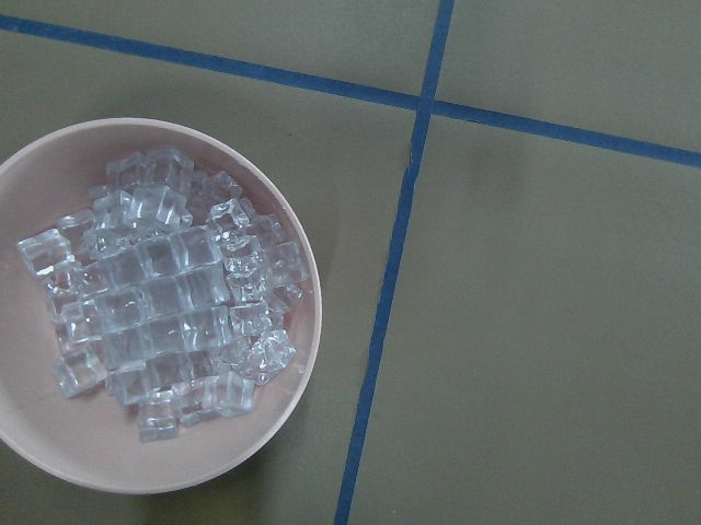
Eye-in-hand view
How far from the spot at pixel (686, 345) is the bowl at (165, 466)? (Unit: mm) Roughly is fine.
Around 368 mm.

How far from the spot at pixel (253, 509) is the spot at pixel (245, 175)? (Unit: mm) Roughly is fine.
Around 252 mm.

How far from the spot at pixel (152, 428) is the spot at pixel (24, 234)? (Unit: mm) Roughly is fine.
Around 142 mm.

